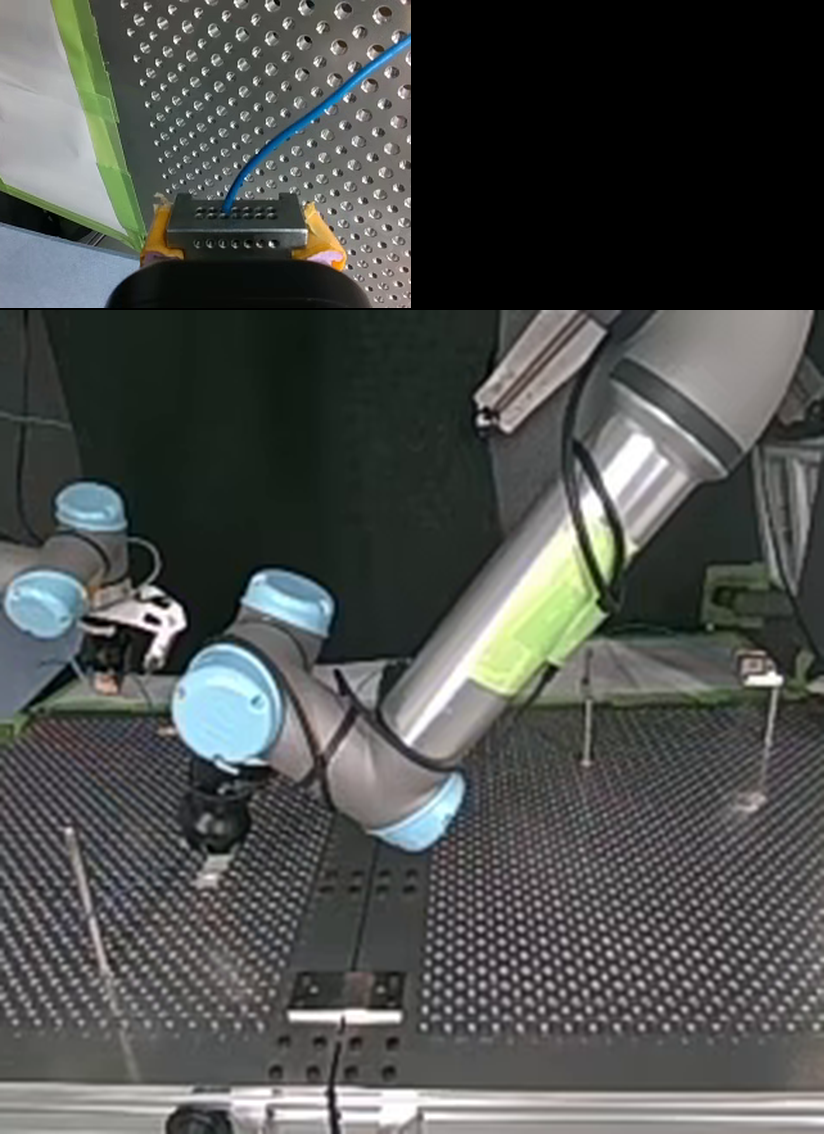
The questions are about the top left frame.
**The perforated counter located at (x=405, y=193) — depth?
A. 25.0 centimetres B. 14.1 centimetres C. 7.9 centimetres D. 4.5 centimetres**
A

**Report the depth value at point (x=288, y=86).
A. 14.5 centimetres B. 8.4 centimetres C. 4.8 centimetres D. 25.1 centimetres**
D

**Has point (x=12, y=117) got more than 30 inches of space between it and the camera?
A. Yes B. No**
B

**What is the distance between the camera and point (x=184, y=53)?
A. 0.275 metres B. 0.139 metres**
A

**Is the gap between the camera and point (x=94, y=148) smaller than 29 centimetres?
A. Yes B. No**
B

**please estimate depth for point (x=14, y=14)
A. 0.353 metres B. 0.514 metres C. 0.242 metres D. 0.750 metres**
A

